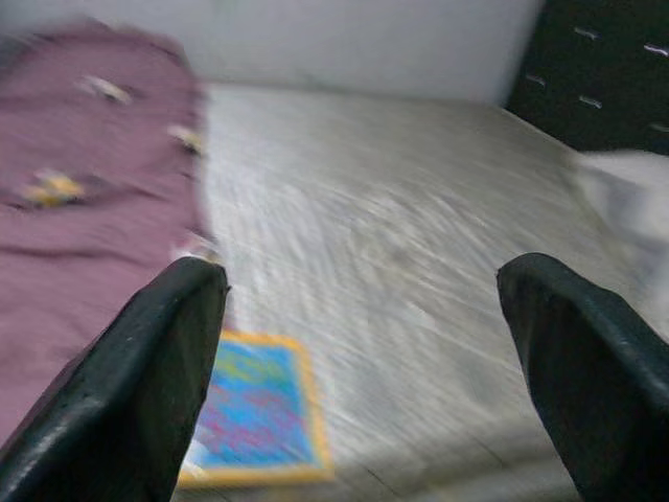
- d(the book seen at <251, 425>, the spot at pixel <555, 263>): 41 cm
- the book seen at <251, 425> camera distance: 43 cm
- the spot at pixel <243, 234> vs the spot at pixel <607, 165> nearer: The spot at pixel <243, 234>
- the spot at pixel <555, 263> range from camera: 9 cm
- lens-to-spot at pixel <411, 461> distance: 45 cm
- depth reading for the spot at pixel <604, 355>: 7 cm
